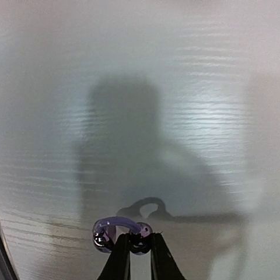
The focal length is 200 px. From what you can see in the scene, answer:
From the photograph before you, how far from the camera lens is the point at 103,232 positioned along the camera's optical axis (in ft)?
0.307

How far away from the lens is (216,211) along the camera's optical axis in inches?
4.17

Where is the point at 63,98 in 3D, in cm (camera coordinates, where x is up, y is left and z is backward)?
(2.5, 4.5, -11.1)

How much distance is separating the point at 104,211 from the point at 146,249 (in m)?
0.037

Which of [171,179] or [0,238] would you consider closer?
[171,179]

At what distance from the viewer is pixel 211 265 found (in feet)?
0.361

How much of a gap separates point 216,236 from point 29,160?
130mm

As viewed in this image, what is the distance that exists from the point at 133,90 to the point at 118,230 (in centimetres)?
7.8

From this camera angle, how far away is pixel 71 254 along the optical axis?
4.80 inches

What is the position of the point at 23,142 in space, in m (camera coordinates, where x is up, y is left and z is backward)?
(-0.001, 0.078, -0.117)

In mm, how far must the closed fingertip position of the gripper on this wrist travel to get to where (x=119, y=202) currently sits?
27

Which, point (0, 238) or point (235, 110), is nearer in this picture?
point (235, 110)

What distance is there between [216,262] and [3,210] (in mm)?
164

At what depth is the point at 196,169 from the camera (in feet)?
0.345

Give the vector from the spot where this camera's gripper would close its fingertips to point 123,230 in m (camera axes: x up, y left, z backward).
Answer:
(0.002, 0.009, -0.011)

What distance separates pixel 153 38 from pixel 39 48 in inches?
2.89

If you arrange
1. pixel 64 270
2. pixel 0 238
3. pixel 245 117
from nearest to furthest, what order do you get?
pixel 245 117
pixel 64 270
pixel 0 238

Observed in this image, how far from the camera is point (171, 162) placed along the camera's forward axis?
106 millimetres

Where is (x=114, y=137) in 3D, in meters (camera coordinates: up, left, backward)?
(0.001, 0.014, -0.109)

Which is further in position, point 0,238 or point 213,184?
point 0,238

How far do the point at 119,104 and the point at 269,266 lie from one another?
15.6cm

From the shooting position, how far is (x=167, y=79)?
0.336 feet

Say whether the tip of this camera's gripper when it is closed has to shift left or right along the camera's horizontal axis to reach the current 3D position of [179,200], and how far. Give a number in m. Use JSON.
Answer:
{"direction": "right", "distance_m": 0.022}

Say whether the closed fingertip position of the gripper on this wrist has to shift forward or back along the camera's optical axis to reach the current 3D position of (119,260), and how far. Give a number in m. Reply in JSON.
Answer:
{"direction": "back", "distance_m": 0.026}

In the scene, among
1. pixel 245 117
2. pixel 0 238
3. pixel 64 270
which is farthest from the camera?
pixel 0 238

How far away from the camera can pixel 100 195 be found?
0.113 m

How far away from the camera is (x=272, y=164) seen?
0.099 metres
